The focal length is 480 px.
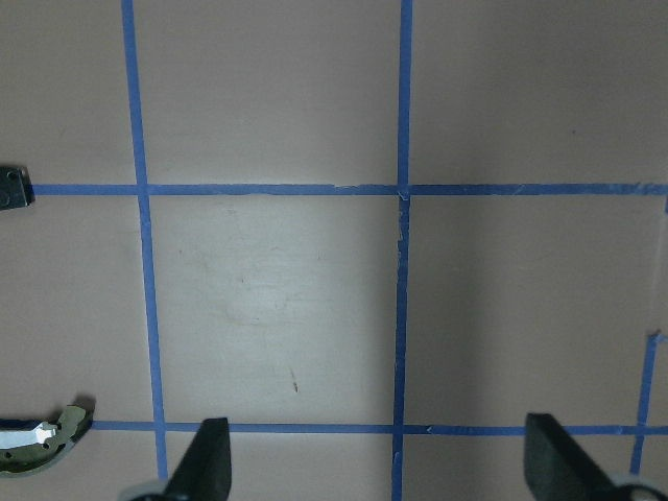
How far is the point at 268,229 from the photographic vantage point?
450mm

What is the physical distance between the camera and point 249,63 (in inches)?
16.61

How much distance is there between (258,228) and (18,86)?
0.811 feet

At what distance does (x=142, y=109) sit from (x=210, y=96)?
6.2 centimetres

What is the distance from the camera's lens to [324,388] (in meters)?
0.479

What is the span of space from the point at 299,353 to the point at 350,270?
0.097 metres

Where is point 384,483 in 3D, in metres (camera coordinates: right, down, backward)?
(0.047, 0.241, -0.497)

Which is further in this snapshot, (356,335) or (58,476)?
(58,476)

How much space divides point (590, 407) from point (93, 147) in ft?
1.756

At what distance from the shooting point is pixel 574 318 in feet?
1.510

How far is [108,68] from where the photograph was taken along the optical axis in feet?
1.395

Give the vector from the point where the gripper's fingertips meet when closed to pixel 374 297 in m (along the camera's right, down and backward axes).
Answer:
(0.022, -0.012, -0.300)

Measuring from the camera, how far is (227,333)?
47.0 centimetres

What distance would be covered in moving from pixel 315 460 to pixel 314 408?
2.28 inches

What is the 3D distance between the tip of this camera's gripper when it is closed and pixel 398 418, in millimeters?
344

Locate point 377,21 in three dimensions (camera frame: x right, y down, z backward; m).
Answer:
(0.033, -0.196, -0.413)

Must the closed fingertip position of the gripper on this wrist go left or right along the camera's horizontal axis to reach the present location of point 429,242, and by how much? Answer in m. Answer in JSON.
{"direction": "right", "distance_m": 0.073}

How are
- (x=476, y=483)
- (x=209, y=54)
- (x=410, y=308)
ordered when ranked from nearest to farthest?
(x=209, y=54), (x=410, y=308), (x=476, y=483)

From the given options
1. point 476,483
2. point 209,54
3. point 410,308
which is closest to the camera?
point 209,54

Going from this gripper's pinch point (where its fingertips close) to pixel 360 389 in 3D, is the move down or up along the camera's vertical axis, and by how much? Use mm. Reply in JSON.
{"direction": "down", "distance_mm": 80}

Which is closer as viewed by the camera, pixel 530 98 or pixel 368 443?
pixel 530 98

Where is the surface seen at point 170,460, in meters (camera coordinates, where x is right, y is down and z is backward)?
(-0.173, 0.218, -0.498)

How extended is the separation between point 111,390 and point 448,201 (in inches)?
14.95

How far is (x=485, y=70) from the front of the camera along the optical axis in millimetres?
419

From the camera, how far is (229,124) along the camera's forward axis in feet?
1.418

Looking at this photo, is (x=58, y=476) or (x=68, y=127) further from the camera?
(x=58, y=476)

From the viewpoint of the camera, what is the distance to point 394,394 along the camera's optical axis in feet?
1.570
